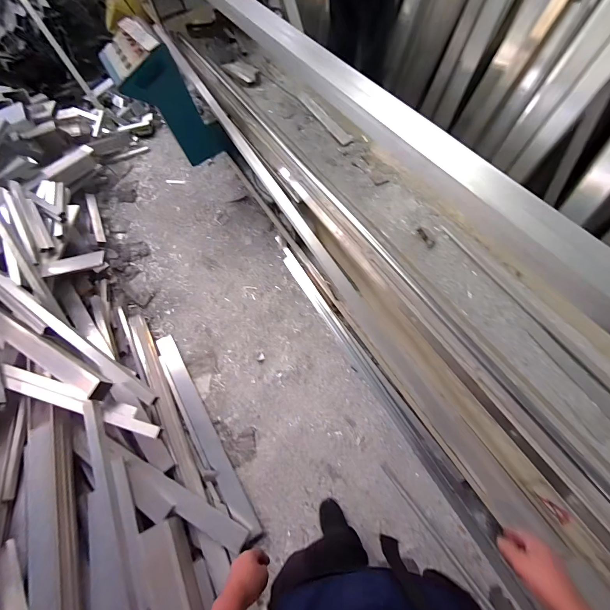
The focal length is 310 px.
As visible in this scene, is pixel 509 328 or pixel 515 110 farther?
pixel 515 110

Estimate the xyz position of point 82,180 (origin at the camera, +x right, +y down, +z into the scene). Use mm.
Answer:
(-1535, -860, 2152)

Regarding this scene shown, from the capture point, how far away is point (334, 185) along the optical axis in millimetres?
1299

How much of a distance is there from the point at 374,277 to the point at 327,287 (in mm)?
279

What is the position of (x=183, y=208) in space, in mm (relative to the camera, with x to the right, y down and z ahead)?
(-817, -649, 2098)

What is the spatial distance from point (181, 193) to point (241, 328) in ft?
3.794

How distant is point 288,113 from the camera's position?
158.8 cm

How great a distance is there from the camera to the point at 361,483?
129.1cm

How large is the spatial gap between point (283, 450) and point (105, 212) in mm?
1929

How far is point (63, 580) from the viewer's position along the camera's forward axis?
3.391ft

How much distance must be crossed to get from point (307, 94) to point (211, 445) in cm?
180.4

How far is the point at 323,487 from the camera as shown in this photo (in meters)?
1.288

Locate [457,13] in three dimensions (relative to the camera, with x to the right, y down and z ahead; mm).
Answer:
(732, -1399, 1495)

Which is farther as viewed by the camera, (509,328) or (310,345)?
(310,345)

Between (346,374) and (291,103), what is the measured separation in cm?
143.6

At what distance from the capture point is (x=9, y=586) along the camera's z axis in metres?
1.023

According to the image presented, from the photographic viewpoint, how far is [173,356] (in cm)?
161.3

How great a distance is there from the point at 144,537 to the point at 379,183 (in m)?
1.628

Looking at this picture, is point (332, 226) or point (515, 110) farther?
point (515, 110)

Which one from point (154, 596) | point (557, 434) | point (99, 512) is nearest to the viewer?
point (557, 434)

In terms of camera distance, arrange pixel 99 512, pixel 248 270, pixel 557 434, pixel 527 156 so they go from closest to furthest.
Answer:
pixel 557 434 → pixel 99 512 → pixel 527 156 → pixel 248 270

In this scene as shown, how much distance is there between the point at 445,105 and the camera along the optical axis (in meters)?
1.705

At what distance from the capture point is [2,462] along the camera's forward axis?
121.0cm
